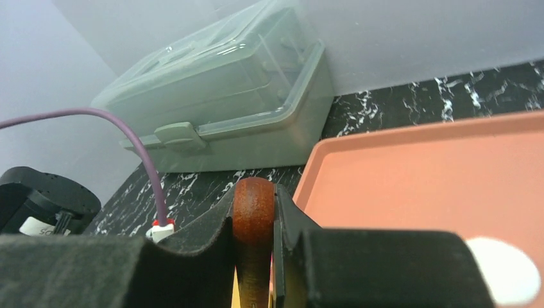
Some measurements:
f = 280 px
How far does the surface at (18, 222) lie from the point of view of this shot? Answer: 203 millimeters from the camera.
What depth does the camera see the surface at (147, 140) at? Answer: Around 530 millimeters.
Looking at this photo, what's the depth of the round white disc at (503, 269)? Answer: Approximately 218 millimeters.
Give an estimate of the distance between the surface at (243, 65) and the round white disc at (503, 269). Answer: 330 millimeters or so.
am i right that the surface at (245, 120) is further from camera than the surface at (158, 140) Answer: No.
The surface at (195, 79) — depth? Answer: Approximately 400 millimeters.
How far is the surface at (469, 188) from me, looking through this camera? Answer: That's 281 millimeters.
